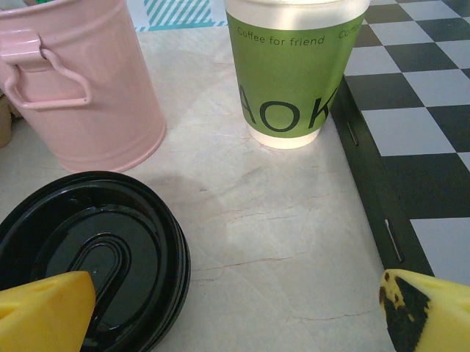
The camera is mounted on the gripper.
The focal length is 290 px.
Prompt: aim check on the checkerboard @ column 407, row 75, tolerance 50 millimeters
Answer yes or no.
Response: No

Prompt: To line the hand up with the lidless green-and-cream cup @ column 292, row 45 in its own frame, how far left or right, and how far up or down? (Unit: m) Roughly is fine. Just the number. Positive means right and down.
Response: 0.03, -0.07

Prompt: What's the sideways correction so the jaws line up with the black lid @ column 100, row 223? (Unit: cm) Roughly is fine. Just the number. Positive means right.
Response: -7

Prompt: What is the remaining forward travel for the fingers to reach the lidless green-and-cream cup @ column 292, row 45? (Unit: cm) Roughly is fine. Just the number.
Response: 10

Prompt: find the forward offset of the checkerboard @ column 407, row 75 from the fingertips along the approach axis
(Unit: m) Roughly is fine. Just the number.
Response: 0.15

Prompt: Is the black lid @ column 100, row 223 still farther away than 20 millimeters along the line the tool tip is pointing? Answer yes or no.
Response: Yes

